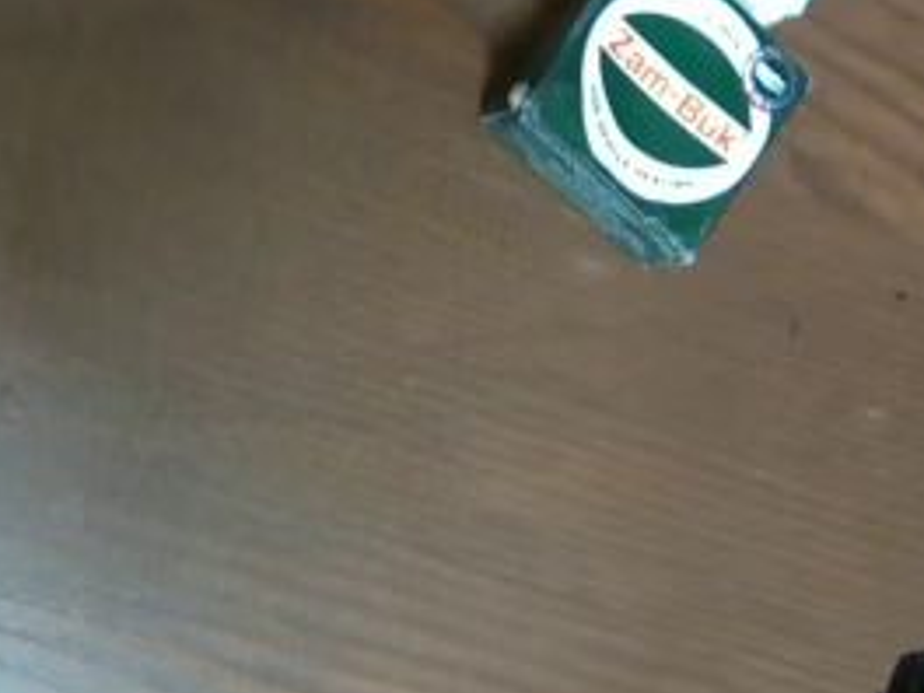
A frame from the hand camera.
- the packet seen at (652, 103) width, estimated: 62 mm
